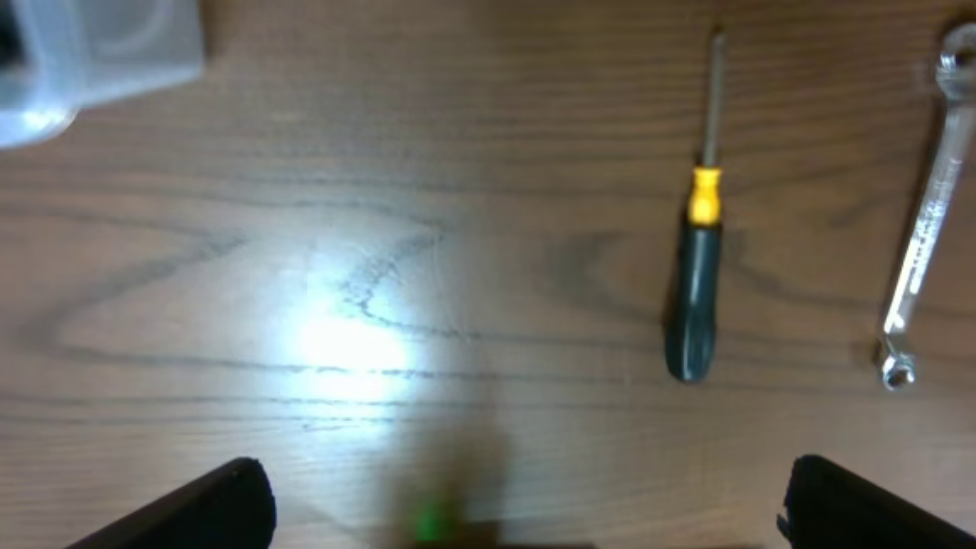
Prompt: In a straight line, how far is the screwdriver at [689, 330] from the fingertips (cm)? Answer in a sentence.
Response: It measures 17.0 cm.

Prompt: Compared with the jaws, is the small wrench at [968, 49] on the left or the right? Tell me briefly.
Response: Right!

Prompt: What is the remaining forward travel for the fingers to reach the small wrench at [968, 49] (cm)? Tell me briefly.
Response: Something like 17.3 cm.

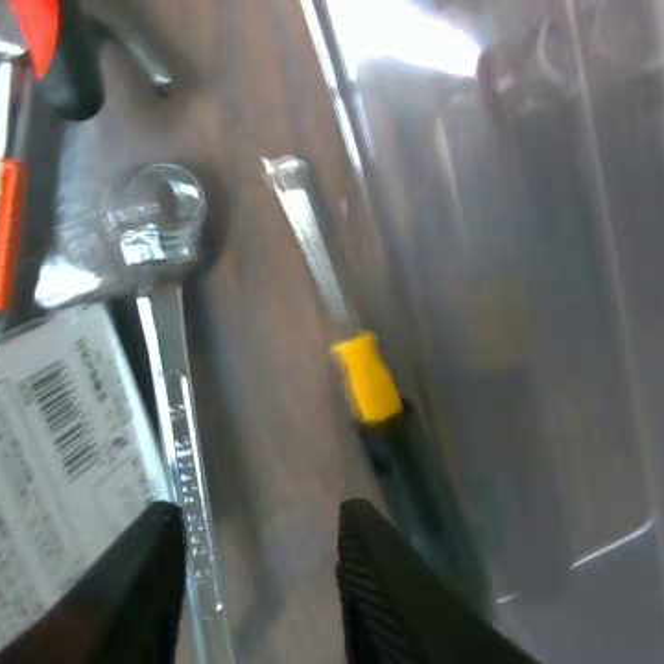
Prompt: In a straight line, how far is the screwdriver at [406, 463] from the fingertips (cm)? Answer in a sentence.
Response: It measures 10.0 cm.

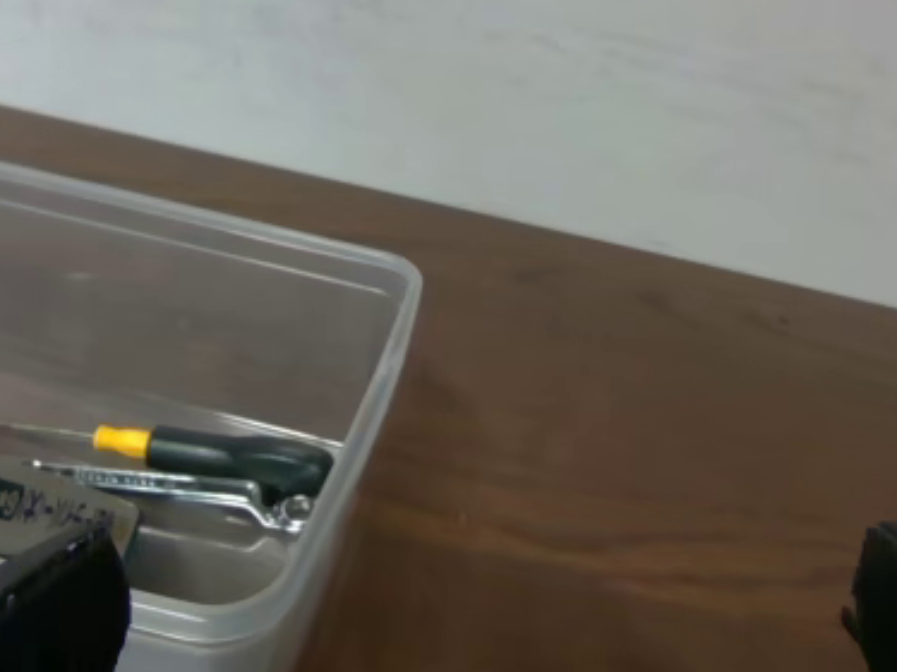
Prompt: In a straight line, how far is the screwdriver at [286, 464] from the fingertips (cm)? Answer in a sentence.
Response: It measures 24.3 cm.

